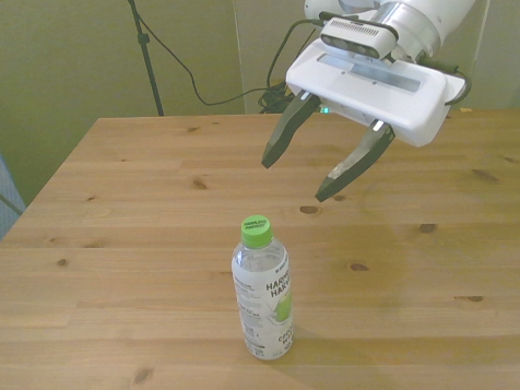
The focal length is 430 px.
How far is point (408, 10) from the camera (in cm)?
46.0
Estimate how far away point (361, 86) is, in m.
0.46
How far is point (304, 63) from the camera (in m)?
0.52
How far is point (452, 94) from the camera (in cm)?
42.0
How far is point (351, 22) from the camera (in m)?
0.50
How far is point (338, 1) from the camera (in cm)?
55.3
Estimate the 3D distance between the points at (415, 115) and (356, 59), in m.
0.11
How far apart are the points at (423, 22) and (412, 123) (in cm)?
12.6
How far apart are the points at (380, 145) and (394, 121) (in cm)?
3.2
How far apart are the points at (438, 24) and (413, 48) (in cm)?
4.4
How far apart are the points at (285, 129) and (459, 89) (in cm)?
18.8
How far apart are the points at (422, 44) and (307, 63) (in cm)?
13.7
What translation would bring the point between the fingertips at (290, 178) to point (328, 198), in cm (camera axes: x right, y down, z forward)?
3.9, 1.8, -2.5
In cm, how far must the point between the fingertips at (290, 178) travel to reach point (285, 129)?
6.1
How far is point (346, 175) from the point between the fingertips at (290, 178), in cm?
6.4
